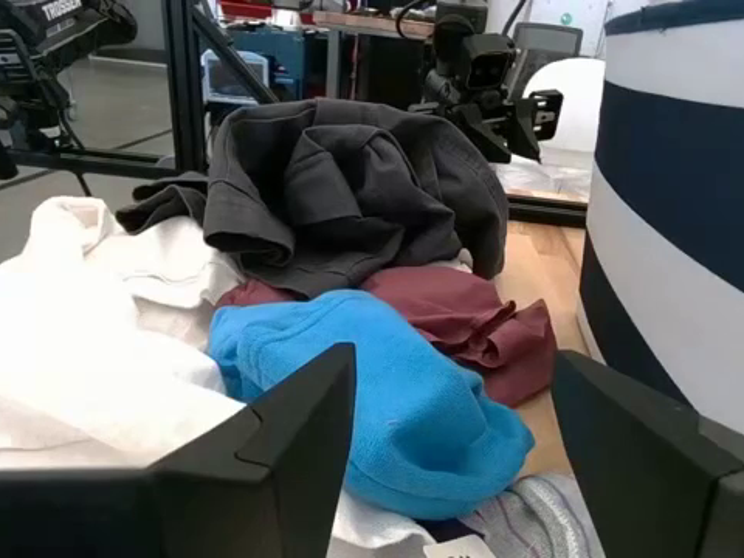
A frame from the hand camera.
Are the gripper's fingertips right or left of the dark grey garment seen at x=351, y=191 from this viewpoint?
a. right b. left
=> a
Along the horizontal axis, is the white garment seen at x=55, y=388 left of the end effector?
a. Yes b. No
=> a
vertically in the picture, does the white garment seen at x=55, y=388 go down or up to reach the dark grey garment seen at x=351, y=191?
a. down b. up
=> b
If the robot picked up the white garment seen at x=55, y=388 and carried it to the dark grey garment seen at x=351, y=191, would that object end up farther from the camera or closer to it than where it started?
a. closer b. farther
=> b
